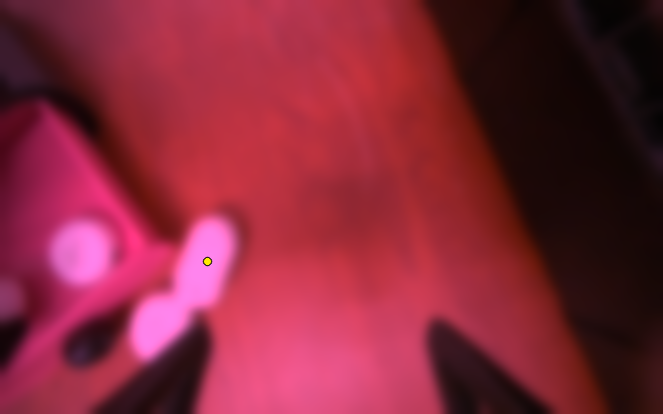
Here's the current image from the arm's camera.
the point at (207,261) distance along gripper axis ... 71 millimetres
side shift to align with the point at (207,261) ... left by 85 millimetres
